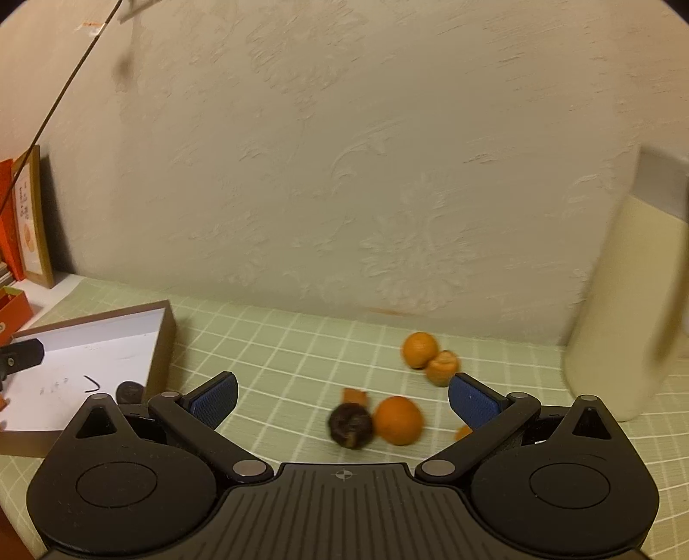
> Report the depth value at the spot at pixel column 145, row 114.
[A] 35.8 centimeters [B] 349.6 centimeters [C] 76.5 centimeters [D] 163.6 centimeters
A
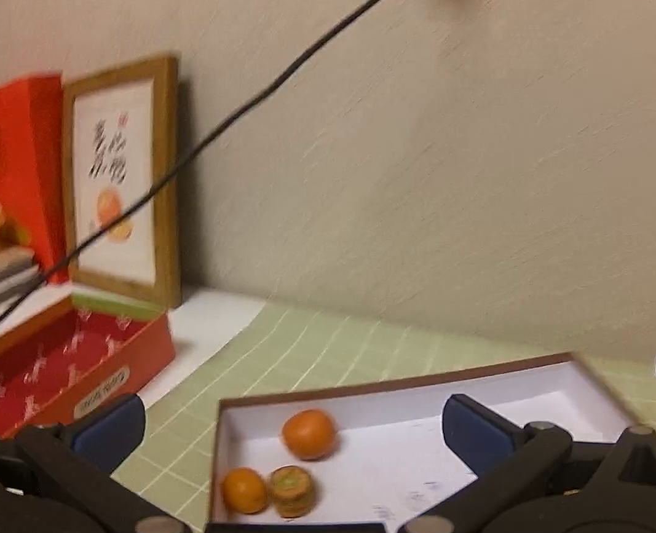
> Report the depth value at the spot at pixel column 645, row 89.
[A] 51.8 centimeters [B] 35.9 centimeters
B
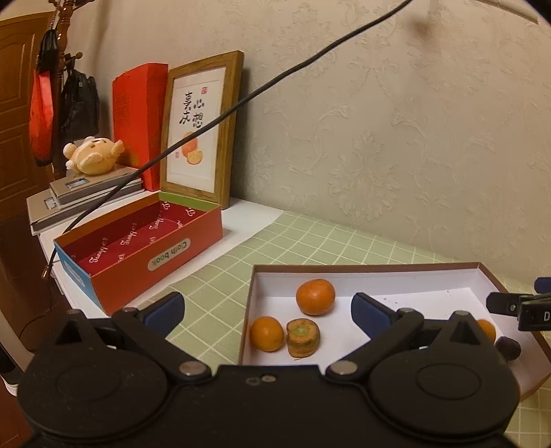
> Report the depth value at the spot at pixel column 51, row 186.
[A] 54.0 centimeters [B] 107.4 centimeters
A
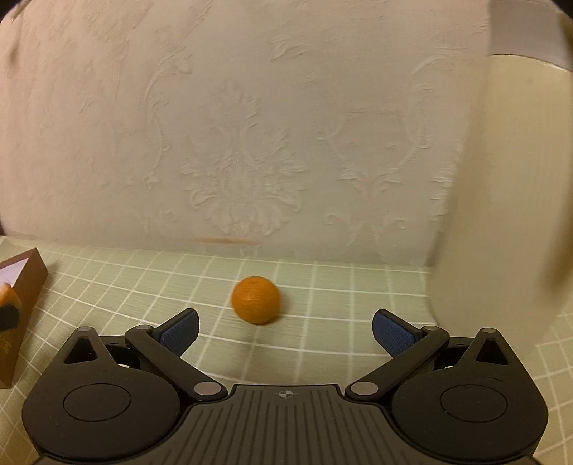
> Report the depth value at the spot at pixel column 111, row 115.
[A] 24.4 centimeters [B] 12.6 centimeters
A
